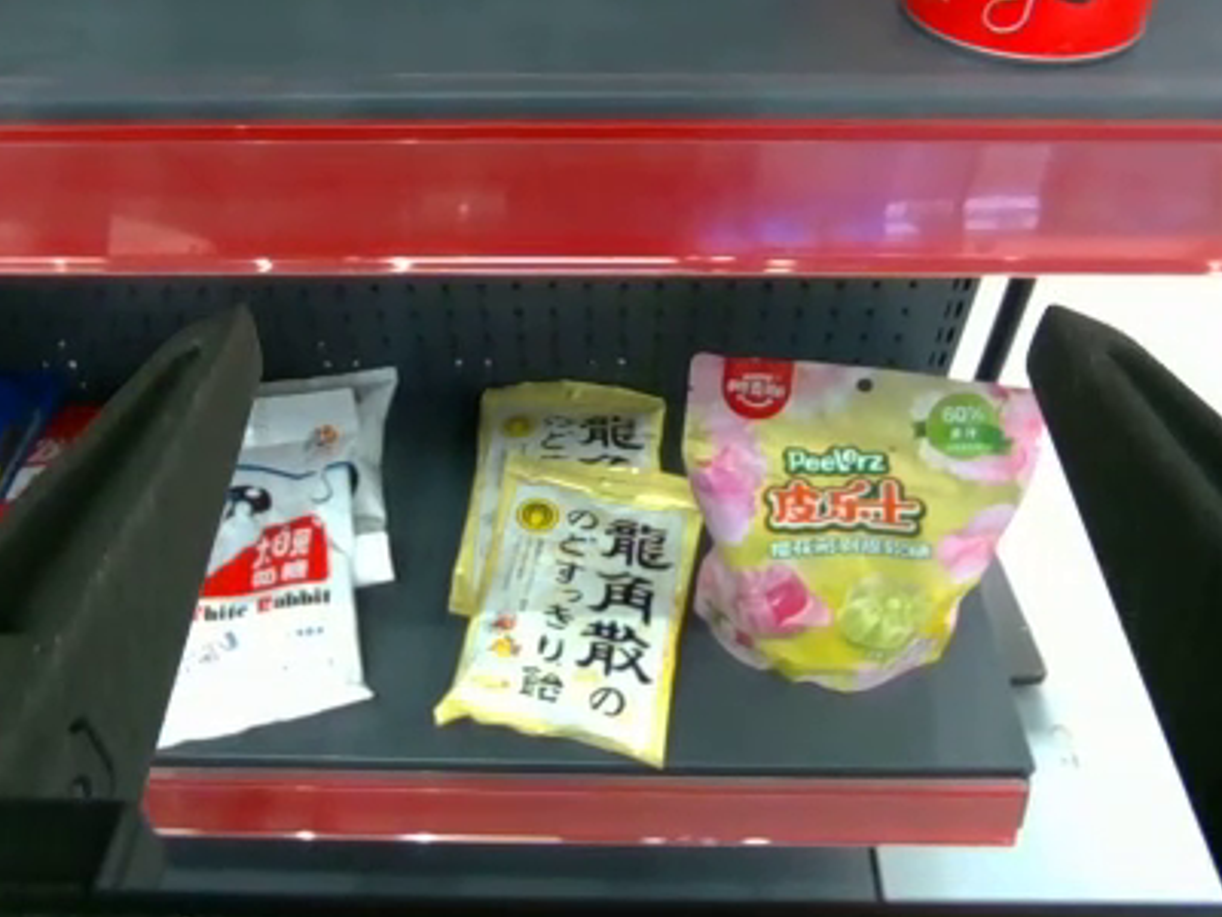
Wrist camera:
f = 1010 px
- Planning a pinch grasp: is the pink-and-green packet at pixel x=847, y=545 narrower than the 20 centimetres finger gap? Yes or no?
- Yes.
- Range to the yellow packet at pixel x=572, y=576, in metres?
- 0.629 metres.
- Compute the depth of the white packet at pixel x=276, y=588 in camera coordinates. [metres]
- 0.612 metres.
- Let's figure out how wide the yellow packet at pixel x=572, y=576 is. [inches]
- 5.0 inches.
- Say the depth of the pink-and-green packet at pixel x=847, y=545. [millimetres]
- 545 millimetres.
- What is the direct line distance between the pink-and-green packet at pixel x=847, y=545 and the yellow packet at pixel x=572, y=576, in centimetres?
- 17.3 centimetres.
